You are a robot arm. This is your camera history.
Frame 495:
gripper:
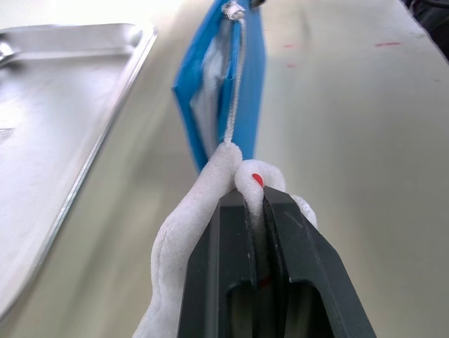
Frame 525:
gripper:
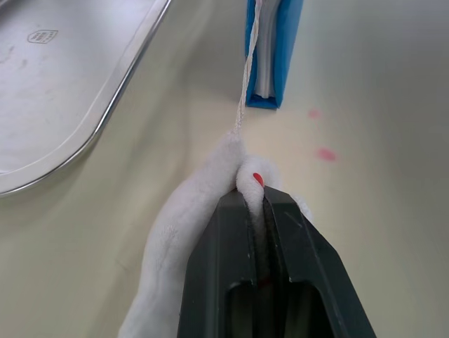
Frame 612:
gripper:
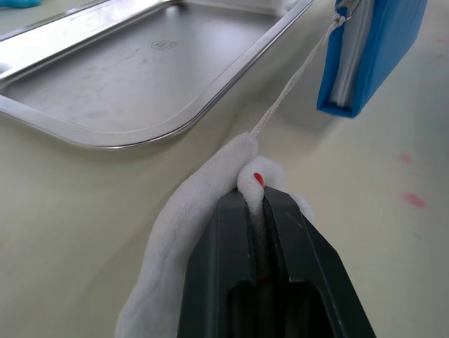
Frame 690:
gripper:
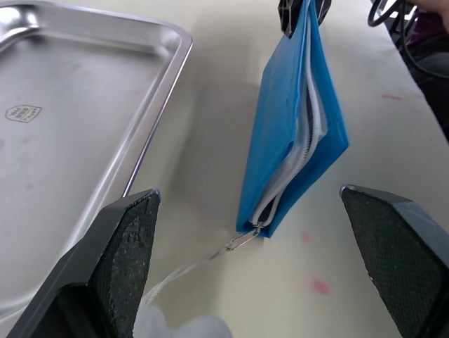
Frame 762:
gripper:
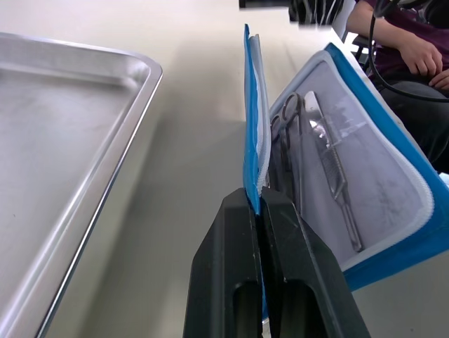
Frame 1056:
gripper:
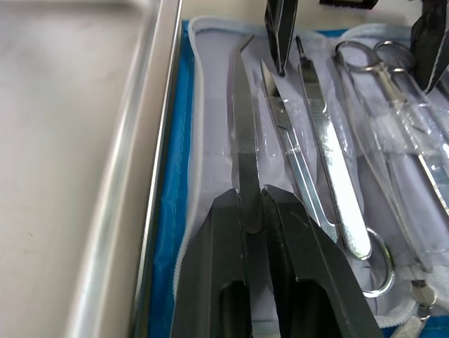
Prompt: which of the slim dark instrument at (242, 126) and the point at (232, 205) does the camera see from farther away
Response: The slim dark instrument at (242, 126).

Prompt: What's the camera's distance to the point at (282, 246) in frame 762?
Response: Roughly 6.4 cm from the viewpoint.

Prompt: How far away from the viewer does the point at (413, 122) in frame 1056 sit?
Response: Roughly 12.9 cm.

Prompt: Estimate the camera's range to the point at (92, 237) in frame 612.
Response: I'd say 12.5 cm.

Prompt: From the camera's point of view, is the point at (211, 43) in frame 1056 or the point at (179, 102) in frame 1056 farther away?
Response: My answer is the point at (211, 43) in frame 1056.

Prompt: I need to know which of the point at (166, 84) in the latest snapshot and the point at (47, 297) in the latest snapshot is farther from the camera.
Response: The point at (166, 84) in the latest snapshot, it's more distant.

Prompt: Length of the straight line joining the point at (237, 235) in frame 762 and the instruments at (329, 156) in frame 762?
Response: Roughly 9.9 cm.

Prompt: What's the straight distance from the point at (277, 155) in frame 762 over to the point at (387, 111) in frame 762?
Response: Somewhere around 8.1 cm.

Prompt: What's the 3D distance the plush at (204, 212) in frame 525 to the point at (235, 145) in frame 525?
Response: Around 2.6 cm, point to point.

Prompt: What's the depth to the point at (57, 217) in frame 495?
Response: It's about 16.1 cm away.

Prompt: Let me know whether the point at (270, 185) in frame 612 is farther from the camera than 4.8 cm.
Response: yes

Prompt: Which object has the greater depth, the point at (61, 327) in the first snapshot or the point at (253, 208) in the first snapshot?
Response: The more distant is the point at (61, 327) in the first snapshot.

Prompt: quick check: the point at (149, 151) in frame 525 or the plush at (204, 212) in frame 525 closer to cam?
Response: Closer: the plush at (204, 212) in frame 525

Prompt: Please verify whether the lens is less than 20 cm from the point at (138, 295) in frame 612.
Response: yes

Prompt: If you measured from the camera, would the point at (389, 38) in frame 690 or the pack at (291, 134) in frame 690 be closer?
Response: The pack at (291, 134) in frame 690 is closer to the camera.

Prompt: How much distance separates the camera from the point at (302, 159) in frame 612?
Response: Approximately 16.4 cm.

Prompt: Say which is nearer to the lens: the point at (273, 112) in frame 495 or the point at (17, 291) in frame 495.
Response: Looks like the point at (17, 291) in frame 495.

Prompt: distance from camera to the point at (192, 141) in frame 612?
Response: Close to 16.8 cm.

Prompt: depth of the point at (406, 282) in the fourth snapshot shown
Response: Roughly 6.8 cm from the viewpoint.

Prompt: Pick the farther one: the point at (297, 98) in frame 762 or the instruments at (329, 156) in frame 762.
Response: It's the point at (297, 98) in frame 762.

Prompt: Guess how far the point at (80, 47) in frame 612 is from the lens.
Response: 26.4 cm, roughly.

